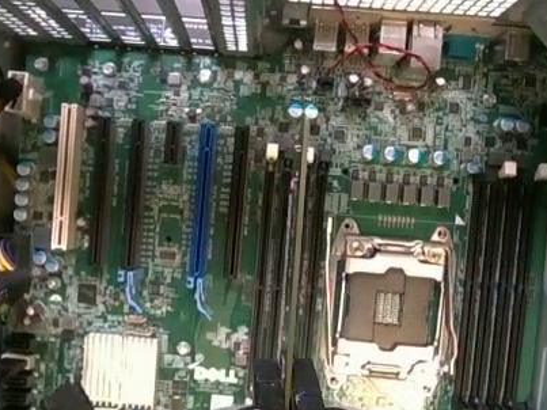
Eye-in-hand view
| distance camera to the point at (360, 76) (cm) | 32 |
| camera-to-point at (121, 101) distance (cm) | 32 |
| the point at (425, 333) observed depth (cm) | 32 |
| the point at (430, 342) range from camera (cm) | 32 |
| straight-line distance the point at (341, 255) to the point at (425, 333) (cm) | 7 |
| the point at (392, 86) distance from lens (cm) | 32 |
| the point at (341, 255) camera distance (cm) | 32 |
